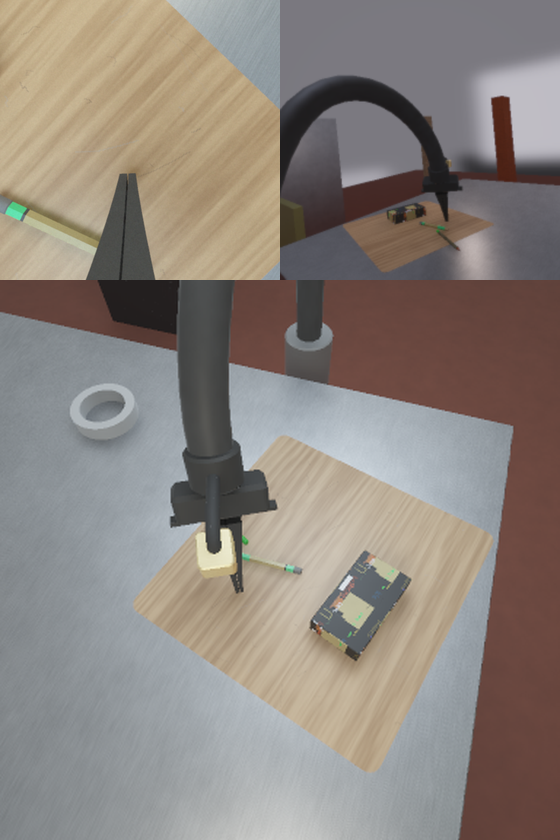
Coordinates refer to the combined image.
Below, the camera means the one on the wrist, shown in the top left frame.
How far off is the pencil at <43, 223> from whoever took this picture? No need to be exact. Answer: Close to 17 centimetres.
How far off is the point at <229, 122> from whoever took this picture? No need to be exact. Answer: Close to 17 centimetres.
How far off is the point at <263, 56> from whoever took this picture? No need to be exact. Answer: Close to 17 centimetres.
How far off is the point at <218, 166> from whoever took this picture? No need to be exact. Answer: Close to 17 centimetres.
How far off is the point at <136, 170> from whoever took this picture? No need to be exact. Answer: Close to 17 centimetres.
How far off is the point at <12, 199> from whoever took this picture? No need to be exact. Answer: Close to 17 centimetres.
